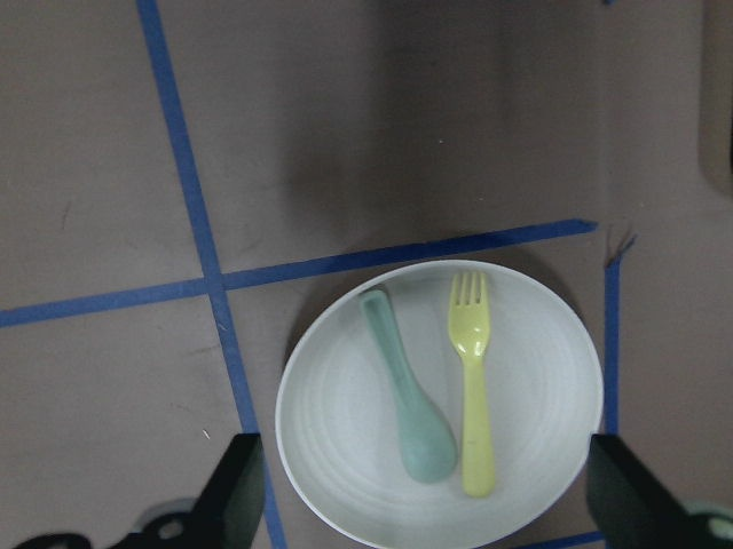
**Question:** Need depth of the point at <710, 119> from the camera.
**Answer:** Looks like 31.5 centimetres.

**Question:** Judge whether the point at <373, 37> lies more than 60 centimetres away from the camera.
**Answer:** Nope

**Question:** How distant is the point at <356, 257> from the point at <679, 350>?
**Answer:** I get 23.0 centimetres.

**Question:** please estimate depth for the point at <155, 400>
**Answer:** Maybe 33.6 centimetres.

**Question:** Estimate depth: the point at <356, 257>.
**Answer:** Roughly 32.0 centimetres from the viewpoint.

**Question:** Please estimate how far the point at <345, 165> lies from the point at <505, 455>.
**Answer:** Roughly 22.8 centimetres in a straight line.

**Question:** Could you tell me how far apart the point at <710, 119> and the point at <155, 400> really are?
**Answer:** Around 37.8 centimetres.

